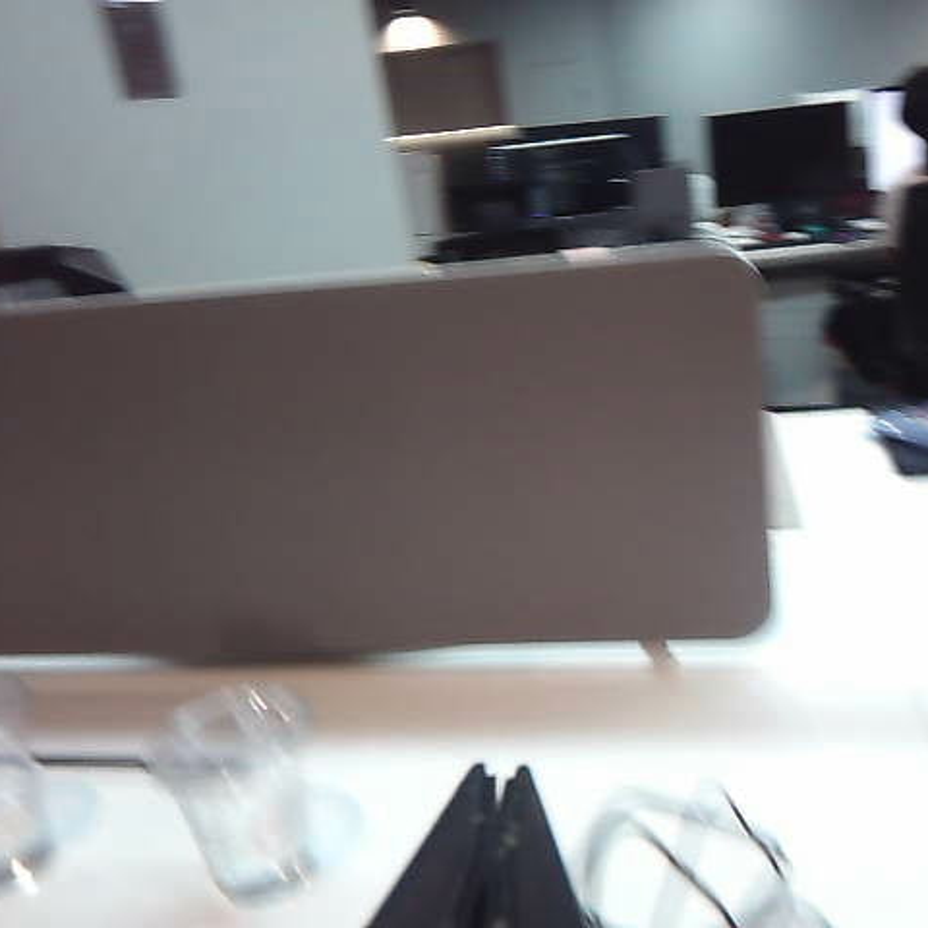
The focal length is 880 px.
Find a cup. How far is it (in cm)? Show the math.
Pixel: (225, 754)
Opposite edges: (172, 796), (303, 791)
Size in pixels = √((303 - 172)² + (796 - 791)²) = 131 px
True size ≈ 7.5 cm
Depth = focal length · true size / size in pixels = 880 · 7.5 / 131 = 50.4 cm
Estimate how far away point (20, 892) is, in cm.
57.8
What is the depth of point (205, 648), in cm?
81.7
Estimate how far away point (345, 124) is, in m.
2.24
